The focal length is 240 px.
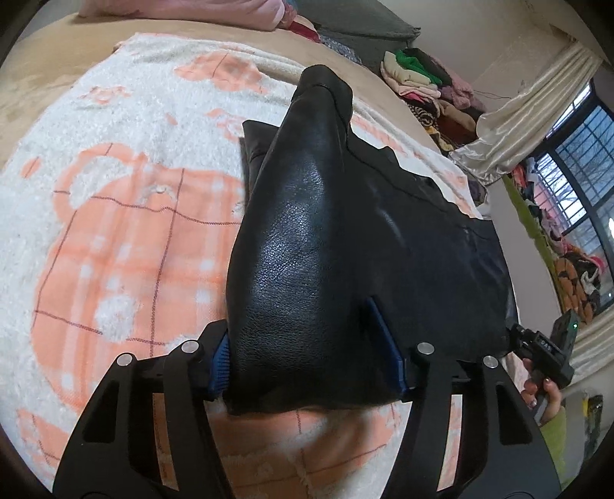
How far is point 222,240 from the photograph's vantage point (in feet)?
0.464

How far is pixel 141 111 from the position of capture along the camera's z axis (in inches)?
6.02

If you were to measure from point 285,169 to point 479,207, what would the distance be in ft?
5.757

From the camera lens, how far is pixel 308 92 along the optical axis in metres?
0.139

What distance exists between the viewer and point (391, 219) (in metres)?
0.189

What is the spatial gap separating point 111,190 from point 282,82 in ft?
1.107

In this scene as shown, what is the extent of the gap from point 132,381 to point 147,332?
4.7 cm

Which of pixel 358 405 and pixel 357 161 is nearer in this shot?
pixel 358 405

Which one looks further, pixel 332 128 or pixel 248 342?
pixel 332 128

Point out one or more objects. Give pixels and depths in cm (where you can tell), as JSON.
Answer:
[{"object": "curtain", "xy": [529, 114]}, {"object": "black leather jacket", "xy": [307, 230], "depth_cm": 9.7}]

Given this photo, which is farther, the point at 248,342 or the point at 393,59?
the point at 393,59

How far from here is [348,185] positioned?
17.5 cm

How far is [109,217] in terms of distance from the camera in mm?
105

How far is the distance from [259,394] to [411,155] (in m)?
0.563

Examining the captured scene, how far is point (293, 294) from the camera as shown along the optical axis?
0.089 meters

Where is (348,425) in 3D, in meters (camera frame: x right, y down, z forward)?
(0.026, 0.111, 0.113)

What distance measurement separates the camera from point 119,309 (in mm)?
88

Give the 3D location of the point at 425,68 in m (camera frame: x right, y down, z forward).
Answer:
(0.832, -1.238, 1.158)
